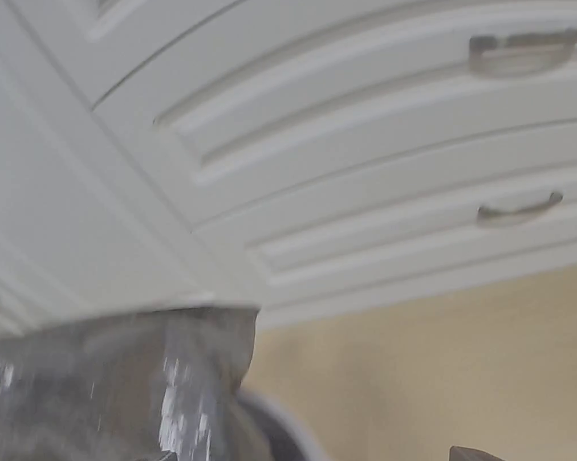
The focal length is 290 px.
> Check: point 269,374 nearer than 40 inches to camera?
Yep.
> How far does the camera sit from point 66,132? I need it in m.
Estimated at 0.294 meters.
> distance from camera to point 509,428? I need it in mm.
Its depth is about 250 millimeters.
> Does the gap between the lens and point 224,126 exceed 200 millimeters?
Yep.
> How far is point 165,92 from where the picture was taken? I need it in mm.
269 millimeters.
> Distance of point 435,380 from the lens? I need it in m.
Approximately 0.342 meters.
